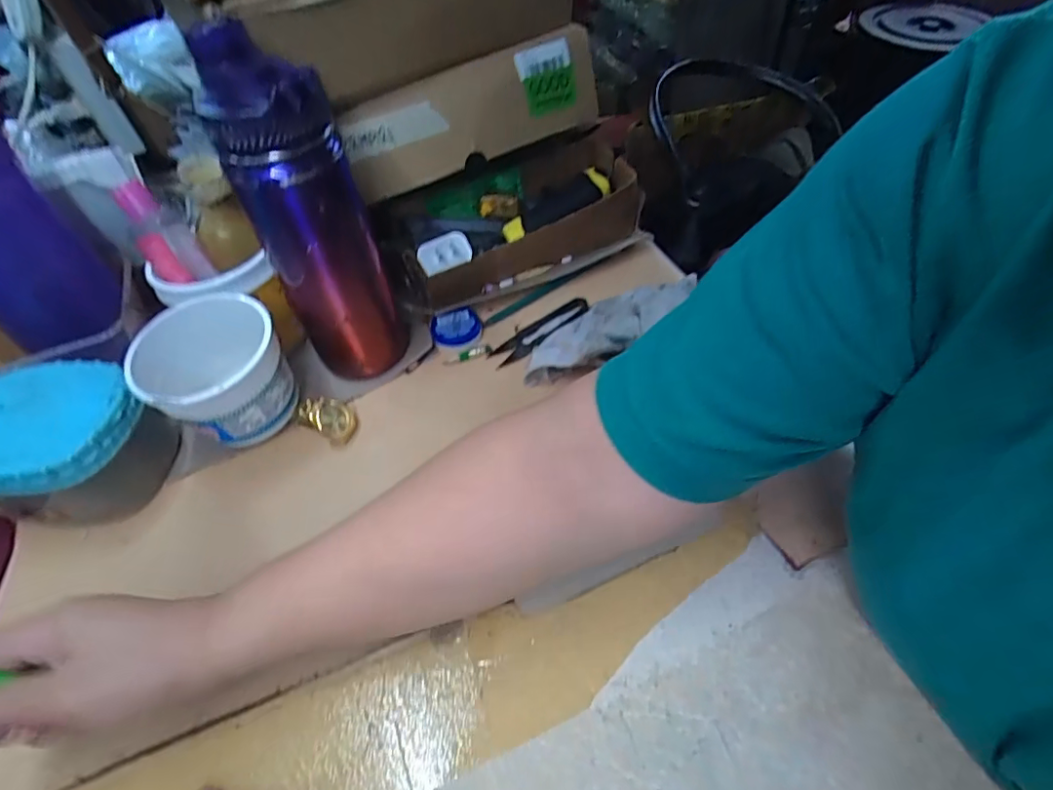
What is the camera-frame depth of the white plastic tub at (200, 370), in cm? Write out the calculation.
Edges: (123, 372), (293, 373)
Real size across the view: about 12.1 cm
Apparent size = sqrt((293 - 123)^2 + (373 - 372)^2) = 170 px
Focal length: about 540 px
Depth = focal length * real size / apparent size = 540 * 12.1 / 170 = 38.4 cm
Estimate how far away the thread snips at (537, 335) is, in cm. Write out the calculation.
Edges: (499, 366), (587, 301)
Real size across the view: about 9.2 cm
Apparent size = sqrt((587 - 499)^2 + (366 - 301)^2) = 109 px
Depth = focal length * real size / apparent size = 540 * 9.2 / 109 = 45.6 cm
